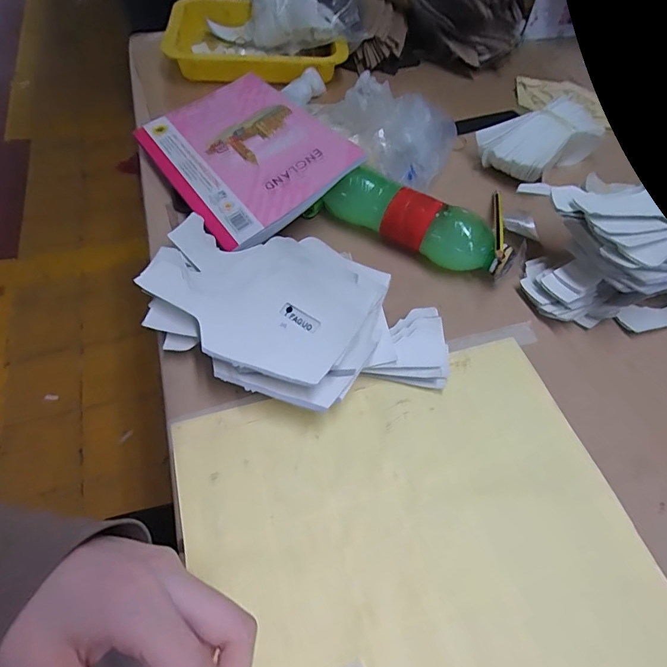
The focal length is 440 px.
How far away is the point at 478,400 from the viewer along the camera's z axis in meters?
0.38

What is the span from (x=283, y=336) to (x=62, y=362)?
1054 millimetres

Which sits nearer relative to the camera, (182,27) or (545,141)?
(545,141)

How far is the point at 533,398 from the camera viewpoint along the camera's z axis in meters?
0.38

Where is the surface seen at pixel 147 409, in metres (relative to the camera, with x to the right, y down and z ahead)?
(-0.451, 0.183, 1.061)

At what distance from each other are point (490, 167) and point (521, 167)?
0.156 feet

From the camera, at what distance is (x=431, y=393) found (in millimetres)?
378

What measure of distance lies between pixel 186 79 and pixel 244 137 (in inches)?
7.85

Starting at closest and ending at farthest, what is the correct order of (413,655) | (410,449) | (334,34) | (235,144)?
(413,655) < (410,449) < (235,144) < (334,34)

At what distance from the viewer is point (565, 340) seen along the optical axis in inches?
16.27

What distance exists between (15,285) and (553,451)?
1.42 meters

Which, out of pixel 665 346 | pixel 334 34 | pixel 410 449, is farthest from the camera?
pixel 334 34

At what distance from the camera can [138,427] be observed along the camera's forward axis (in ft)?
3.44

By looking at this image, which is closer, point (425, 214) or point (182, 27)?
point (425, 214)

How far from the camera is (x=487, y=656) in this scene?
0.923 feet

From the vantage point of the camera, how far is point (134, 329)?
1225 millimetres

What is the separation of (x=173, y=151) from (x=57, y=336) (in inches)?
36.60

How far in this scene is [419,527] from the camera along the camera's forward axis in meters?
0.32

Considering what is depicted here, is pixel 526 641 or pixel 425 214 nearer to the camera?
pixel 526 641

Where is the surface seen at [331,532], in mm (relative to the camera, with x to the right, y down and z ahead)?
(-1, 143, 315)

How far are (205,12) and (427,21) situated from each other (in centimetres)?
32.6

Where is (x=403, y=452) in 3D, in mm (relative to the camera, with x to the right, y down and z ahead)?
(56, 95, 350)

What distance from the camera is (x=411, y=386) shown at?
1.242 feet
